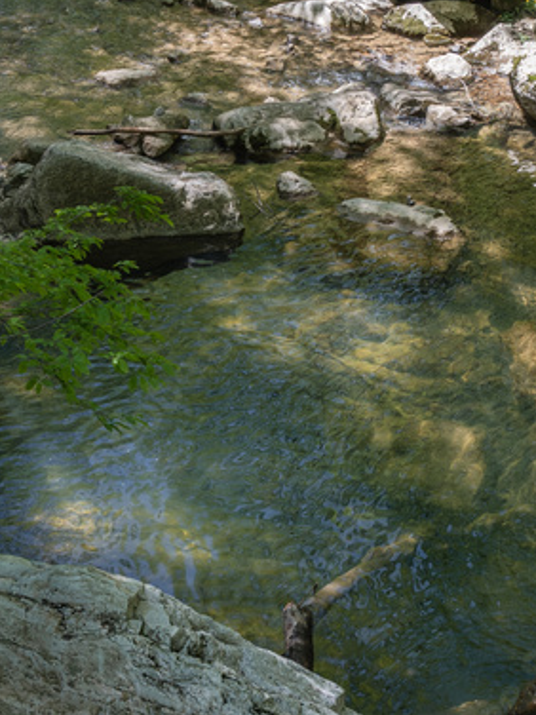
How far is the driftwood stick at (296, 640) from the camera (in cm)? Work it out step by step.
Opposite edges: (298, 604), (298, 664)
Physical size ~ 32.8 cm
Size in the image = 664 - 604 = 60 px
Focal length ~ 960 px
Depth = focal length * physical size / size in the image = 960 * 32.8 / 60 = 524.8 cm
